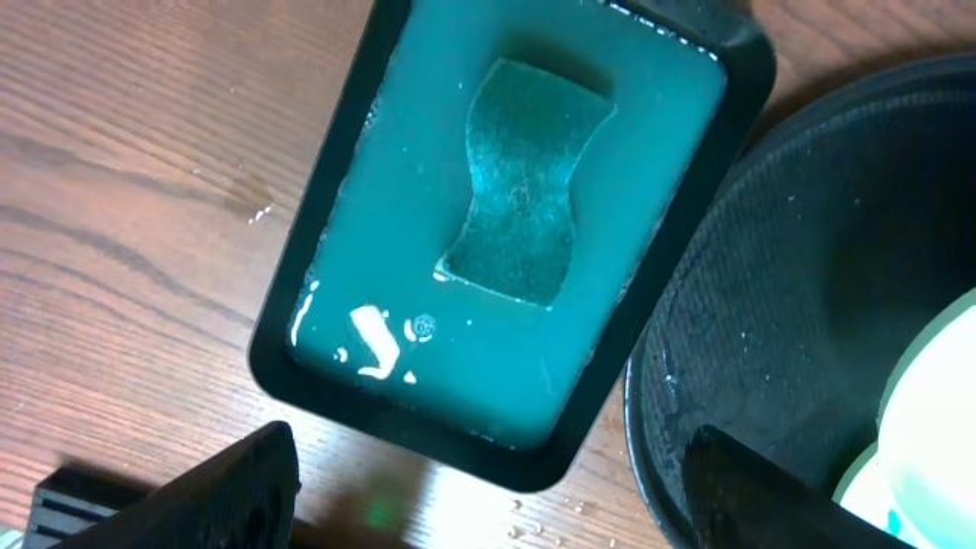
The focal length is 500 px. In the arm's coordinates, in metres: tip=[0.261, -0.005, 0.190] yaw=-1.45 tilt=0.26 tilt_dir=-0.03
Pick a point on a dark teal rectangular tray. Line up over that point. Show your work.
Dark teal rectangular tray: at (353, 246)
Where the gripper would land: (476, 276)
Error right in the image ≈ -0.070 m
Error up in the image ≈ 0.013 m
Image right, in the arm's axes = (cos(yaw), sin(yaw)) = (cos(-1.45), sin(-1.45)) = (0.121, -0.993)
Image up, in the arm's axes = (-sin(yaw), cos(yaw)) = (0.993, 0.121)
Move = error right × image right + error up × image up = -0.070 × (0.121, -0.993) + 0.013 × (0.993, 0.121) = (0.004, 0.071) m
Target = tip + move = (0.261, -0.005) + (0.004, 0.071) = (0.265, 0.066) m
Distance to move = √(0.004² + 0.071²) = 0.071 m
Lined up to begin with (within 0.02 m)? 0.071 ≥ 0.02, so no
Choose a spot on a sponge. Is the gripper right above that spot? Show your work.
Sponge: at (526, 183)
Where the gripper would land: (476, 276)
Error right in the image ≈ 0.026 m
Error up in the image ≈ 0.048 m
Image right, in the arm's axes = (cos(yaw), sin(yaw)) = (cos(-1.45), sin(-1.45)) = (0.121, -0.993)
Image up, in the arm's axes = (-sin(yaw), cos(yaw)) = (0.993, 0.121)
Move = error right × image right + error up × image up = 0.026 × (0.121, -0.993) + 0.048 × (0.993, 0.121) = (0.051, -0.020) m
Target = tip + move = (0.261, -0.005) + (0.051, -0.020) = (0.312, -0.025) m
Distance to move = √(0.051² + (-0.020)²) = 0.055 m
Lined up (within 0.02 m)? 0.055 ≥ 0.02, so no
